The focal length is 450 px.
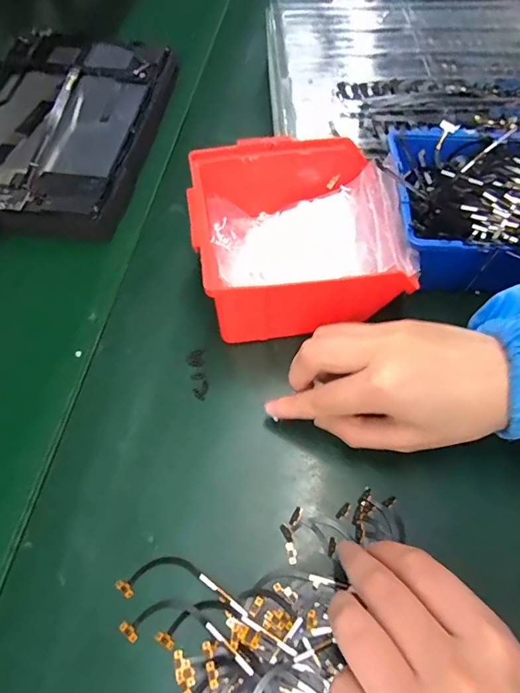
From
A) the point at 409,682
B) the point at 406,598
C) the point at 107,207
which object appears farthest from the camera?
the point at 107,207

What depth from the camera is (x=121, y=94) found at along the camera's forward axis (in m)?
0.43

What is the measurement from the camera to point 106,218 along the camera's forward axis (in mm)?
364

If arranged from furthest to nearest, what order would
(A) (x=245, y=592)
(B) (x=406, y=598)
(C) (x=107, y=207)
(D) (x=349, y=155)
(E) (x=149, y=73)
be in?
(E) (x=149, y=73), (C) (x=107, y=207), (D) (x=349, y=155), (A) (x=245, y=592), (B) (x=406, y=598)

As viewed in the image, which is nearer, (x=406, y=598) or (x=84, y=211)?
(x=406, y=598)

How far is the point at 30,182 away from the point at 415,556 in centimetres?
37.9

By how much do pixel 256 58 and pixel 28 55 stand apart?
0.723 ft

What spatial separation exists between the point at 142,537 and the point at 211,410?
0.293 ft

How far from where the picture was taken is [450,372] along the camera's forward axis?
219 millimetres

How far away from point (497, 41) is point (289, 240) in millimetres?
293

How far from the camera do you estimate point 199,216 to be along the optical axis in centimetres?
29.1

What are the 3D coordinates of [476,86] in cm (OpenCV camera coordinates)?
(18.3, -21.6, 37.7)

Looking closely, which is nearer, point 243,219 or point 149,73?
point 243,219

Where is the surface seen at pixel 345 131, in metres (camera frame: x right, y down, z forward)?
(0.074, -0.179, 0.386)

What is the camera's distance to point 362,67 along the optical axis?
15.96 inches

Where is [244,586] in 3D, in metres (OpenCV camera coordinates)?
(-0.007, 0.129, 0.235)

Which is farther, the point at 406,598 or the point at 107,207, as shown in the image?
the point at 107,207

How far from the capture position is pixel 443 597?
0.17 m

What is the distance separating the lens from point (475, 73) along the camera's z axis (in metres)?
0.39

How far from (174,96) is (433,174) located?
0.26 metres

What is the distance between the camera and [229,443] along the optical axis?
295mm

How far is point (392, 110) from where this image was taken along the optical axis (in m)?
0.37

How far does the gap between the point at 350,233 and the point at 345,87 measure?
149 millimetres
